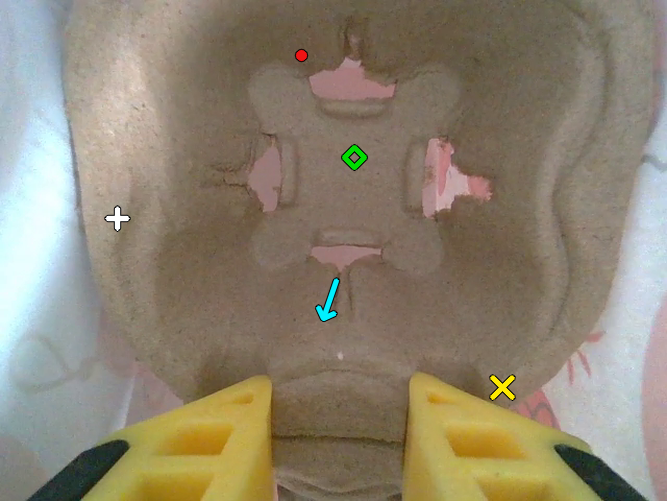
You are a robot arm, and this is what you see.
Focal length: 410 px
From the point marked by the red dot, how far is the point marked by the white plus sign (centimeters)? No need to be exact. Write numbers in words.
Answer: six centimetres
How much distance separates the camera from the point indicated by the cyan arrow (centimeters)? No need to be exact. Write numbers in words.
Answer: ten centimetres
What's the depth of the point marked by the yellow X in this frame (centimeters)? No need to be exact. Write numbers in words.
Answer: nine centimetres
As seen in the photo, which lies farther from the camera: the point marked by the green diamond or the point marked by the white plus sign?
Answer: the point marked by the green diamond
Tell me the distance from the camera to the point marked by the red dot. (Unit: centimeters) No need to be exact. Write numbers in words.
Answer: ten centimetres
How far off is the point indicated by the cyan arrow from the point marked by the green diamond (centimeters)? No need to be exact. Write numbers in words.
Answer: five centimetres
